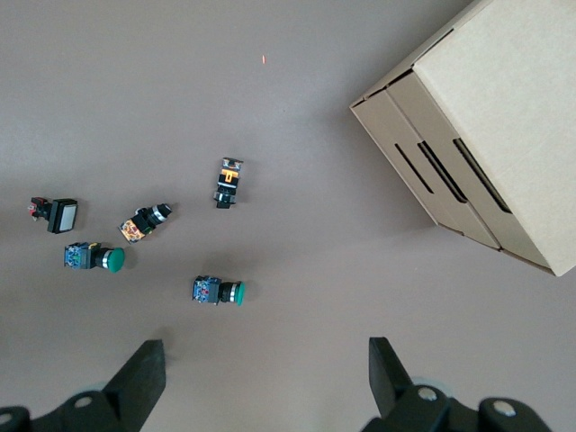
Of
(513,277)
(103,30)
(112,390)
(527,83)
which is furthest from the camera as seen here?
(513,277)

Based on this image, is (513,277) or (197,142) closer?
(197,142)

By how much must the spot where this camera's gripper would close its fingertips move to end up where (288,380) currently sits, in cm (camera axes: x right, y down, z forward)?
(0.8, 22.8, 45.0)

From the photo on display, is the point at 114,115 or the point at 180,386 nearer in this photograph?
the point at 114,115

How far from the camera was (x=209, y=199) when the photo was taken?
1.804 feet

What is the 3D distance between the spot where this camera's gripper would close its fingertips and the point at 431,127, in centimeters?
27.3

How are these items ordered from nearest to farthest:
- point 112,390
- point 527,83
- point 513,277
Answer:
point 112,390 → point 527,83 → point 513,277

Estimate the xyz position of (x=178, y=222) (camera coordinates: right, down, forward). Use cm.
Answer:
(-17.7, 0.8, 55.4)

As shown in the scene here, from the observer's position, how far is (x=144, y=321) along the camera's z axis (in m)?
0.58

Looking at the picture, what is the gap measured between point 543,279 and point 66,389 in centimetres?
85.0

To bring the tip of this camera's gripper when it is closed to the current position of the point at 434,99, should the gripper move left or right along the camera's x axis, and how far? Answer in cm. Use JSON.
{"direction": "right", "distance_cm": 13.5}

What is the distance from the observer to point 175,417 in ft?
2.02

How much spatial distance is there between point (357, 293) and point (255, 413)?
28.7 centimetres

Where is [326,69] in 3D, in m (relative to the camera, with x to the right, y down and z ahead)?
(0.055, -0.223, 0.524)

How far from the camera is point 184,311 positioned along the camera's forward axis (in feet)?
1.91

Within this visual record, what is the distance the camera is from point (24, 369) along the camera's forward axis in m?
0.58

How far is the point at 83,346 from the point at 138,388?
569 mm

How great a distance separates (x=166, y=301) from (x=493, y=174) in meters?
0.50

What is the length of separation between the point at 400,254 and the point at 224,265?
0.957ft

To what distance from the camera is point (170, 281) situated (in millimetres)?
570

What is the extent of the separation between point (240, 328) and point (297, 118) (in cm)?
35.9

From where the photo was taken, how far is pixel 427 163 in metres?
0.41

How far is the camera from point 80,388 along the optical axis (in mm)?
596

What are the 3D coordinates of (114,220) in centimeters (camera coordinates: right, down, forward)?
(-27.7, 0.4, 54.8)

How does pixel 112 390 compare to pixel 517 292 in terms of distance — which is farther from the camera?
pixel 517 292

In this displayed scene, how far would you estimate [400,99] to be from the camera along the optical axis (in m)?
0.35

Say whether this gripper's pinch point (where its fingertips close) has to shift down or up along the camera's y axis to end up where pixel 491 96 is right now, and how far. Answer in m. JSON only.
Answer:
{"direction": "up", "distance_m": 0.163}
